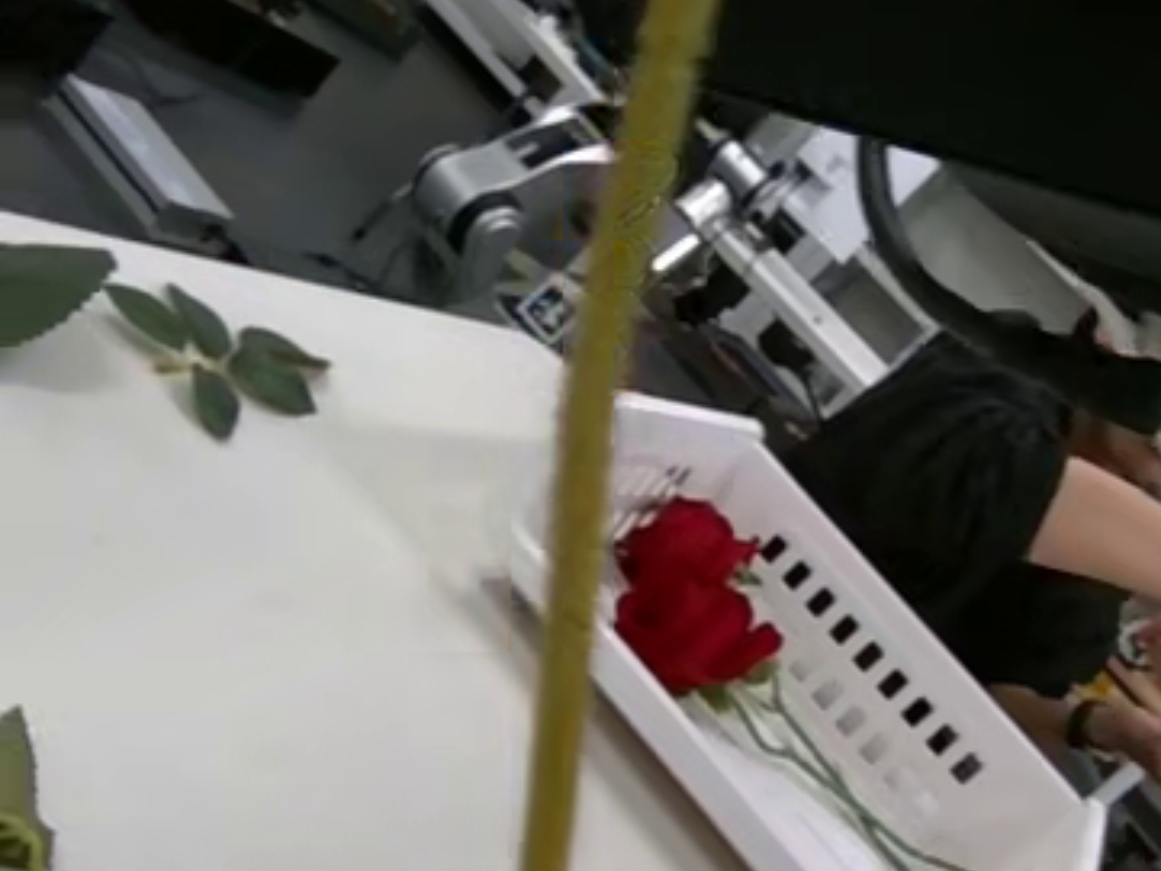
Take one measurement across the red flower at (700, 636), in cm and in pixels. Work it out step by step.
Actual size ~ 7.8 cm
Edge pixels: (650, 578), (739, 680)
Size in pixels = sqrt((739 - 650)**2 + (680 - 578)**2) = 135 px
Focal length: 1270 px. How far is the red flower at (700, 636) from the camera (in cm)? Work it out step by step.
Depth = focal length * actual size / size in pixels = 1270 * 7.8 / 135 = 73.4 cm
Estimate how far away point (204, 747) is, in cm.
42.4
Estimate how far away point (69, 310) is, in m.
0.496
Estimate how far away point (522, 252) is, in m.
2.288
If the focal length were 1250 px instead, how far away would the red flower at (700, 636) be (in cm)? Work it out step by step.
Depth = focal length * actual size / size in pixels = 1250 * 7.8 / 135 = 72.2 cm
